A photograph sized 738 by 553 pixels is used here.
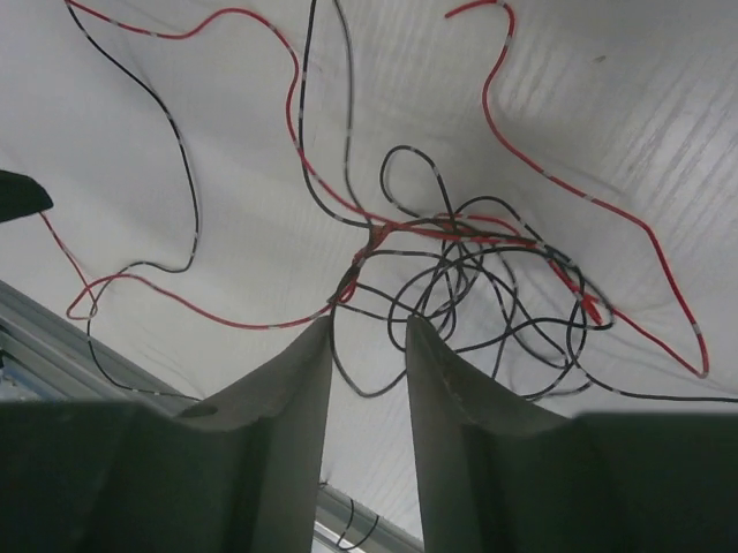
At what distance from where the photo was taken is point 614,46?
0.147 metres

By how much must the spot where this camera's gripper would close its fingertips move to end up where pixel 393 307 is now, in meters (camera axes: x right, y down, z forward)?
(0.011, -0.004, 0.064)

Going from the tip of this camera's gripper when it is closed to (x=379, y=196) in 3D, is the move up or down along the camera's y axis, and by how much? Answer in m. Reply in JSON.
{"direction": "up", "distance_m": 0.052}

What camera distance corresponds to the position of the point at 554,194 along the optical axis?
0.170m

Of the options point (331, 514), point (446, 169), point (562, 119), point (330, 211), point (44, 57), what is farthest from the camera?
point (331, 514)

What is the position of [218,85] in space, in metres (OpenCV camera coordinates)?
(-0.070, -0.086, 0.203)

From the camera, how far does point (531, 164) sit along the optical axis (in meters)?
0.169

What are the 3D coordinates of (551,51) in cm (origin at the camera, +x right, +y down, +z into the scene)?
(6.0, -7.6, 15.3)

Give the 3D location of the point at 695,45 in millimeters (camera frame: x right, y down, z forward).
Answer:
(98, -71, 139)

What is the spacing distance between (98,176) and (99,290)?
0.079 m

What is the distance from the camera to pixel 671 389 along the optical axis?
0.182 metres

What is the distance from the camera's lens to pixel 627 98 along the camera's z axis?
0.494ft

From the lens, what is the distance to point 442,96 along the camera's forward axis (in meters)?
0.171

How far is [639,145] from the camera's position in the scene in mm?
154

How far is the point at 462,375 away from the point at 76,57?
0.247m

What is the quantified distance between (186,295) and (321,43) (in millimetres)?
158

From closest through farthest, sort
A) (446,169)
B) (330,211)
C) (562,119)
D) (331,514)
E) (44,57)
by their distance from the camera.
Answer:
(562,119) < (446,169) < (330,211) < (44,57) < (331,514)

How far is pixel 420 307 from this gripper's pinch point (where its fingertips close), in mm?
63

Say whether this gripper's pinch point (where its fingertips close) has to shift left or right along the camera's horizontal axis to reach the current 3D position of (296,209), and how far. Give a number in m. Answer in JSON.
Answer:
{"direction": "left", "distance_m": 0.035}

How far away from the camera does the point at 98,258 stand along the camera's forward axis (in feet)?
0.911

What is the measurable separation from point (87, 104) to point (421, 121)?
0.589 feet

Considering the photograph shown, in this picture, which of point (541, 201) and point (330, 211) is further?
point (330, 211)

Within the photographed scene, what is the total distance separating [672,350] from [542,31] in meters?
0.129

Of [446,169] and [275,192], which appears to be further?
[275,192]

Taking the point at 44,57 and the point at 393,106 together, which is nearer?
the point at 393,106

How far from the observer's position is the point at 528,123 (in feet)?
0.539

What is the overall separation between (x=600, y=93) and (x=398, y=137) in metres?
0.073
